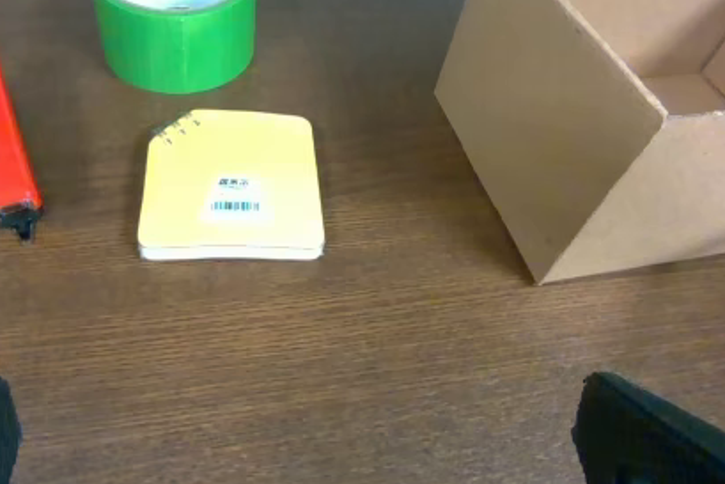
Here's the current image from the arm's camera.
| the yellow spiral notepad at (229, 197) width estimate | 3.1 inches |
| the yellow spiral notepad at (229, 197) z distance from camera | 10.1 inches |
